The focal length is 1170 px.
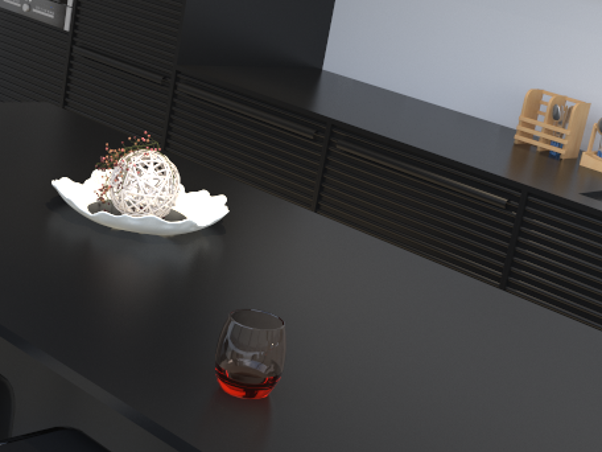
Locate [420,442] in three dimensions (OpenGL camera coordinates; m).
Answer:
(0.16, -0.29, -1.56)

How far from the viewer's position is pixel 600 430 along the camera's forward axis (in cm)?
171

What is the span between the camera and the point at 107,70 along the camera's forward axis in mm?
4537

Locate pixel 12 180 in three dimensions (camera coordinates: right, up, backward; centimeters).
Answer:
(-59, 9, -241)

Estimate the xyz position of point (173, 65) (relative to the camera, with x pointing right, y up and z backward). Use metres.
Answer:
(-0.46, 0.58, -4.27)

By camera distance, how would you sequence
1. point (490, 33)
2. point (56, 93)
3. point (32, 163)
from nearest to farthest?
point (32, 163) → point (490, 33) → point (56, 93)

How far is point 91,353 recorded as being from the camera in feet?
5.40

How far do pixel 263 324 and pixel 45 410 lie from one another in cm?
72

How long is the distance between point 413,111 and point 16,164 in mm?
1994

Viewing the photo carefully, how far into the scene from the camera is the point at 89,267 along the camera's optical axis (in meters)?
1.99

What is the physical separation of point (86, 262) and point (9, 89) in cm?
315

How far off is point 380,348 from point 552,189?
1.61m

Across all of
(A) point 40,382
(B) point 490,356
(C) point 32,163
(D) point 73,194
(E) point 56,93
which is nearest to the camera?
(B) point 490,356

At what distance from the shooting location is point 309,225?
98.3 inches

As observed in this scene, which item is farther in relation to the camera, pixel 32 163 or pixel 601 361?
pixel 32 163

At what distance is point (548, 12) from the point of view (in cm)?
415

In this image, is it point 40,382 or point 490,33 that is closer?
point 40,382

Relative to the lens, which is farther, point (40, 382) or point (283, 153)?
point (283, 153)

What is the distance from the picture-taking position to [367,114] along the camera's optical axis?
157 inches

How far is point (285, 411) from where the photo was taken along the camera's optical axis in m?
1.58

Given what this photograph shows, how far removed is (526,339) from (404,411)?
0.47 m

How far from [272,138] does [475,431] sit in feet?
8.03

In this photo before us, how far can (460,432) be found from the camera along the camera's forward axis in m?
1.61
